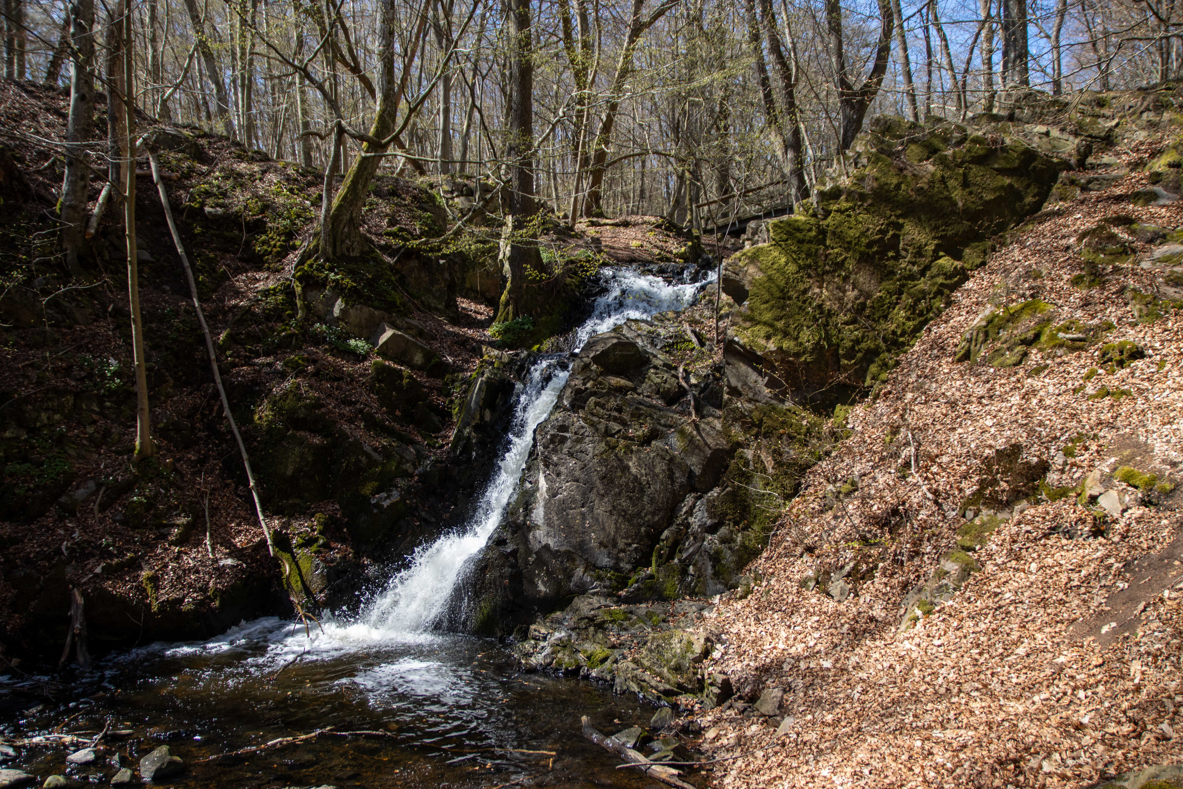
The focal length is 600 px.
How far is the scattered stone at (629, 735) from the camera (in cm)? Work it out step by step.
Opposite edges: (612, 738), (651, 738)
True size ≈ 33.1 cm
Size in the image = 651 - 612 = 39 px
Distance = focal length · true size / size in the image = 600 · 33.1 / 39 = 509.2 cm
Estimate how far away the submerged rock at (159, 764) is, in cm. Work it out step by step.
Opposite edges: (140, 774), (183, 761)
True size ≈ 33.9 cm
Size in the image = √((183 - 140)² + (774 - 761)²) = 45 px
Distance = focal length · true size / size in the image = 600 · 33.9 / 45 = 452.0 cm
